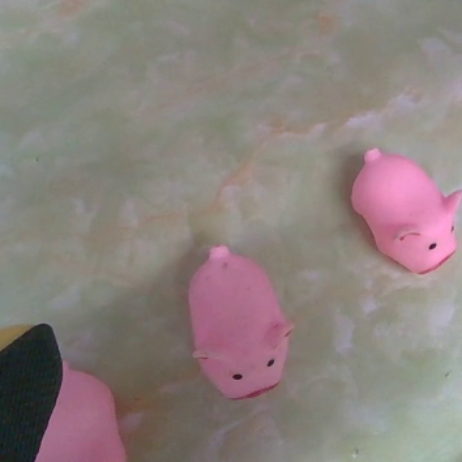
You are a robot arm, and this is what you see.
> If air were blown at the toy from the outside inward toward the photo's middle, which way would the toy be pushed, right or left?
left
> Suppose a sheet of paper hides the photo's right half. Would most of the toy be hidden?
yes
